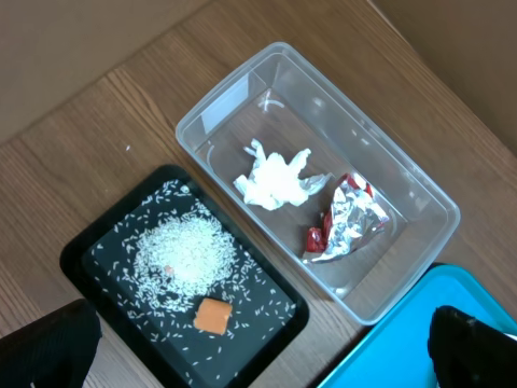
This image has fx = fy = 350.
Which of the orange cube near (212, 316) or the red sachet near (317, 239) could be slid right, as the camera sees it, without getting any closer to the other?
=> the red sachet
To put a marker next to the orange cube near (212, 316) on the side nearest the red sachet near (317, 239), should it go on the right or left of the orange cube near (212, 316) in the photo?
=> right
